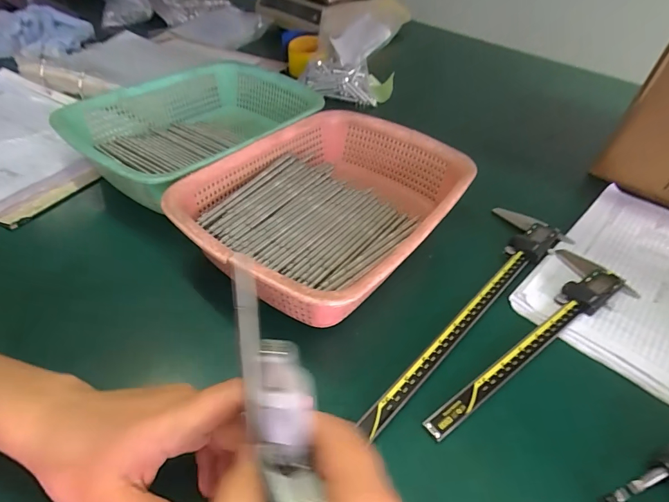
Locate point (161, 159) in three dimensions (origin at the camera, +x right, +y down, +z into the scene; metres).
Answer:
(-0.214, -0.113, 0.474)

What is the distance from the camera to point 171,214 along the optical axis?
328 millimetres

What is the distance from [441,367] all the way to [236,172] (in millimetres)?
277

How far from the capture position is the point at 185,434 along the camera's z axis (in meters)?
0.19

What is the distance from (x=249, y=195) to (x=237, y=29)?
1.996 feet

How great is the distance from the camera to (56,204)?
425 mm

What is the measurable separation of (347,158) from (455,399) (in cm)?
34.1

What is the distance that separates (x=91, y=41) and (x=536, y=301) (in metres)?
0.82

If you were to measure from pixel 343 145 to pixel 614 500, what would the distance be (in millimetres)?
436

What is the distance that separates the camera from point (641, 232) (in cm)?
47.4

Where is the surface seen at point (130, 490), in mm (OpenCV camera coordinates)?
(-98, 115, 185)

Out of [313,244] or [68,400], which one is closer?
[68,400]

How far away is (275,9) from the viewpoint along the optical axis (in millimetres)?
797

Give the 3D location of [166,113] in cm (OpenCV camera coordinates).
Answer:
(-23.9, -19.5, 54.6)

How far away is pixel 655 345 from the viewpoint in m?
0.36

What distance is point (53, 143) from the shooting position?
0.49m

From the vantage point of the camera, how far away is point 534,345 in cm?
34.9

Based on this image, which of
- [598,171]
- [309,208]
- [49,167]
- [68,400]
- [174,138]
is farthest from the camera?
[598,171]

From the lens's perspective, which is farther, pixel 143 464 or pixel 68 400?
pixel 68 400

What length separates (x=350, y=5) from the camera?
0.77 m

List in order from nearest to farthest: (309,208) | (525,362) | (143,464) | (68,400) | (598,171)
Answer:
1. (143,464)
2. (68,400)
3. (525,362)
4. (309,208)
5. (598,171)

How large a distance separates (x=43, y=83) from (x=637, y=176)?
858 millimetres

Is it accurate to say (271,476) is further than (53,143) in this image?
No
